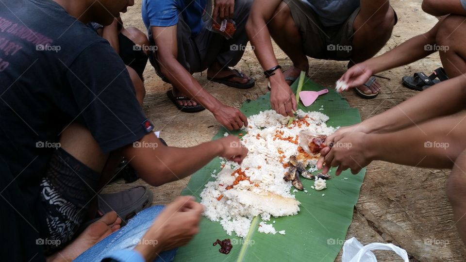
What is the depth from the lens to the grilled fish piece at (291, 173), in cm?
229.7
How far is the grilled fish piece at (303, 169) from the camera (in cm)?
235.7
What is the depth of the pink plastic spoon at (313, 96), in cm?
302.3
